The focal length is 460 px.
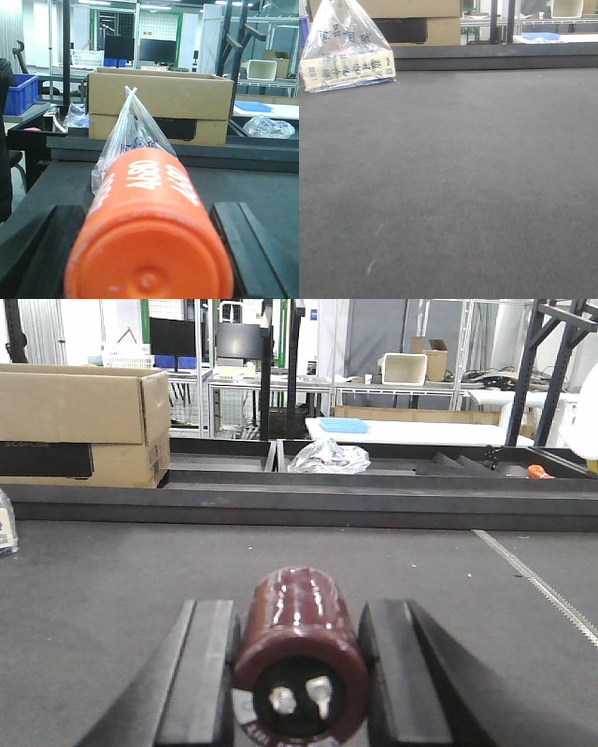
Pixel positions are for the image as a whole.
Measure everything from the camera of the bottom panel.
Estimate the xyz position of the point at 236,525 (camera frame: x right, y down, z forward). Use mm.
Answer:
(-127, 35, 960)

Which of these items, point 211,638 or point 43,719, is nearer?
point 211,638

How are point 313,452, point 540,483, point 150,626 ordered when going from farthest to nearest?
point 313,452
point 540,483
point 150,626

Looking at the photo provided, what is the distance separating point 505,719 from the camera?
0.231 feet

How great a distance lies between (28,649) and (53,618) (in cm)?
6.5

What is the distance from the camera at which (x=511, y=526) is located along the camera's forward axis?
3.255 feet

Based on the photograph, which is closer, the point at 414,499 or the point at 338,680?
the point at 338,680

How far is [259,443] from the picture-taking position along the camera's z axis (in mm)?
1725

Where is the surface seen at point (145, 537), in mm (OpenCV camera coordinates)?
(-290, 56, 891)

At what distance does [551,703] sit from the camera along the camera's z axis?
1.724 ft

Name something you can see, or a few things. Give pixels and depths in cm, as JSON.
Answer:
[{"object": "dark felt table", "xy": [112, 588], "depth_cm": 71.6}, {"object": "dark red cylindrical capacitor", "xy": [299, 634], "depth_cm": 9.3}, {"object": "raised dark ledge", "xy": [299, 499], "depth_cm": 94.4}]

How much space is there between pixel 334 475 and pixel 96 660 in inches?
29.98

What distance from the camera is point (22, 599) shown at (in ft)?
2.24

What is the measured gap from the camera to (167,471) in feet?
3.75

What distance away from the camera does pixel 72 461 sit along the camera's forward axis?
93.4 centimetres

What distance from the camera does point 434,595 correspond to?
73.3 centimetres

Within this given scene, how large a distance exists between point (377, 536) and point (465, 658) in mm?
855

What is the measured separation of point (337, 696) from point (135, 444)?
92.0 cm
